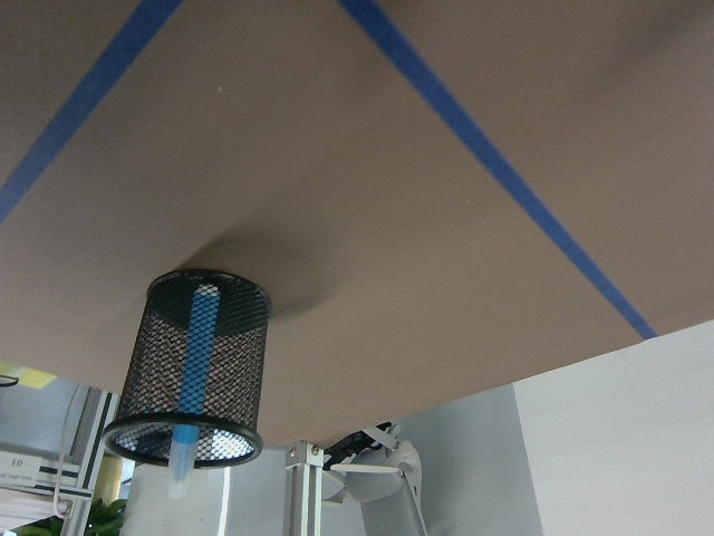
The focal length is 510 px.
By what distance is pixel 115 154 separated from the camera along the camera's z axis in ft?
0.81

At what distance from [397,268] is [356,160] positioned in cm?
9.6

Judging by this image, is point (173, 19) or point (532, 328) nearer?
point (173, 19)

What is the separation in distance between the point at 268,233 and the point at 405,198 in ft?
0.27

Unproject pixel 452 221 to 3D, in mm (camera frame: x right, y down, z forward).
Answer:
(54, -25, 291)

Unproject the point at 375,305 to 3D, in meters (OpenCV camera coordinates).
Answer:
(0.013, 0.028, 0.363)

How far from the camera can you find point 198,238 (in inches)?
11.77

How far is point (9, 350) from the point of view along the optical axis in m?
0.41

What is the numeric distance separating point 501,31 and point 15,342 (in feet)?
1.32

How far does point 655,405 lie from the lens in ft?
4.59

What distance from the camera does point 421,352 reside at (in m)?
0.42

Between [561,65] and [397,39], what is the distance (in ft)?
0.23

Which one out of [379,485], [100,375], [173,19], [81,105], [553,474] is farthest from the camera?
[379,485]

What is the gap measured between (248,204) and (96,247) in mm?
101

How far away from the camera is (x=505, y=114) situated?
23.1 centimetres

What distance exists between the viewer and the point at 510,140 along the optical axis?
0.24 metres

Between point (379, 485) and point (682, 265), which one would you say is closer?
point (682, 265)

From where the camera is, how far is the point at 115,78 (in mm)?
213

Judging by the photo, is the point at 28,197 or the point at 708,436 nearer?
the point at 28,197

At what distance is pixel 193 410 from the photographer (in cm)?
27.7

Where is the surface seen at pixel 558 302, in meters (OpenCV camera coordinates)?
(0.142, 0.025, 0.363)

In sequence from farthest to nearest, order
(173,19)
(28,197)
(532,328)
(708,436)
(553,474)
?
(553,474)
(708,436)
(532,328)
(28,197)
(173,19)

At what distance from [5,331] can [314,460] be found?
1.145ft
